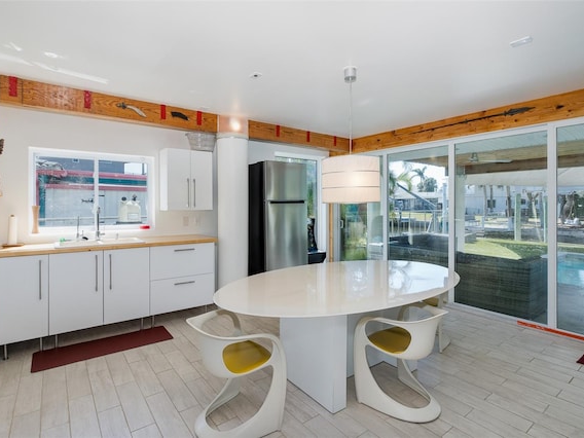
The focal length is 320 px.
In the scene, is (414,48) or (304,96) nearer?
(414,48)

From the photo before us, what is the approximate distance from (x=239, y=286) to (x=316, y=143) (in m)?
3.23

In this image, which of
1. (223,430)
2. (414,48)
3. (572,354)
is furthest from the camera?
(572,354)

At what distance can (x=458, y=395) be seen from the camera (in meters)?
2.17

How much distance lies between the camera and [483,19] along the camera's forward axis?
189 cm

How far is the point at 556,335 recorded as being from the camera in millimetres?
3114

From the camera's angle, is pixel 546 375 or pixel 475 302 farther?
pixel 475 302

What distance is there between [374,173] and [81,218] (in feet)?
10.3

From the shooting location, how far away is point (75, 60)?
8.34ft

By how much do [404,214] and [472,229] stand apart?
1009mm

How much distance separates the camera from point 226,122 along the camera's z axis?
3955 mm

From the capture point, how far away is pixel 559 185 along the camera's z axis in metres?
3.14

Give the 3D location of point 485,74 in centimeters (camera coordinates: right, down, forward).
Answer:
(166, -124, 268)

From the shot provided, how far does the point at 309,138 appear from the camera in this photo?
4821 mm

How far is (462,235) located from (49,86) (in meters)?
4.70

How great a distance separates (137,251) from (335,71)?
102 inches

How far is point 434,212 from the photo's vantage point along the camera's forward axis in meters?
4.31

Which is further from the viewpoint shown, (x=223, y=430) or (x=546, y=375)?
(x=546, y=375)

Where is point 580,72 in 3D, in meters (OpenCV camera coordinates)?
(2.41, -1.23, 2.59)

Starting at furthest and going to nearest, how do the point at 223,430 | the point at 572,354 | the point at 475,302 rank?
the point at 475,302 > the point at 572,354 > the point at 223,430

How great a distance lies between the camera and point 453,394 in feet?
7.17

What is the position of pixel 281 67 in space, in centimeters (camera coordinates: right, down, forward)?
(-8, -123, 259)

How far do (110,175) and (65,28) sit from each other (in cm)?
185
